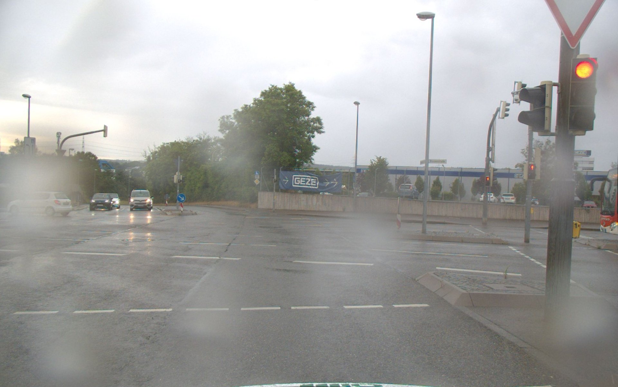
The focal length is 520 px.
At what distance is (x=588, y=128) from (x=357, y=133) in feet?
110

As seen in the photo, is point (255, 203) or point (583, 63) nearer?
point (583, 63)

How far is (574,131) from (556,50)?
961 millimetres

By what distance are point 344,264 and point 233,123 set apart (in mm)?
49099

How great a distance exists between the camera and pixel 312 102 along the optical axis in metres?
50.7

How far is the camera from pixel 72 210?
32.7 m

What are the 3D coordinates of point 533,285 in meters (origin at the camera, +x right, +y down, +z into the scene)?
(3.50, 1.45, 8.29)

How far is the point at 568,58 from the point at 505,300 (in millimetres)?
3228

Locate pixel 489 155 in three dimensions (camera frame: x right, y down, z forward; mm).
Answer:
(10606, -1995, 31418)

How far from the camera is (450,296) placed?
25.3 feet

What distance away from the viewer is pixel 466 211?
113ft

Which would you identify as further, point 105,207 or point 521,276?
point 105,207

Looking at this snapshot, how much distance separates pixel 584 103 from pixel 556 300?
7.46 feet

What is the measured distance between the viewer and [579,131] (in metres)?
6.14

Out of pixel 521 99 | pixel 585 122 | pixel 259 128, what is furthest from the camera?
pixel 259 128

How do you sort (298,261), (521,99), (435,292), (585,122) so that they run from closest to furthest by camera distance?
(585,122), (521,99), (435,292), (298,261)

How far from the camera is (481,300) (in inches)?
284

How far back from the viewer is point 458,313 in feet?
22.4

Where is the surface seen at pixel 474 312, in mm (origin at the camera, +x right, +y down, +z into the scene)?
(2108, 1529, 6845)

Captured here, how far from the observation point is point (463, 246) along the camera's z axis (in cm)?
1635

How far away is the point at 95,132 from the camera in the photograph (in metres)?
41.3

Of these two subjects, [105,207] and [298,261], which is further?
[105,207]

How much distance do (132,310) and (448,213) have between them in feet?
99.8
